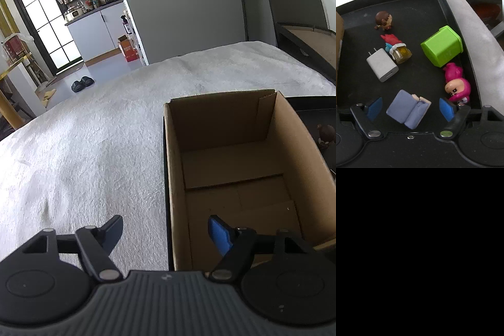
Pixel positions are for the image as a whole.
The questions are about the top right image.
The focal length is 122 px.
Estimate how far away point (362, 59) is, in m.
0.223
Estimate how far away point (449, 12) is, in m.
0.221
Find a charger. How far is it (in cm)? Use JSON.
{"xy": [382, 64], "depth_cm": 19.5}
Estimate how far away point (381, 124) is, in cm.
17.6
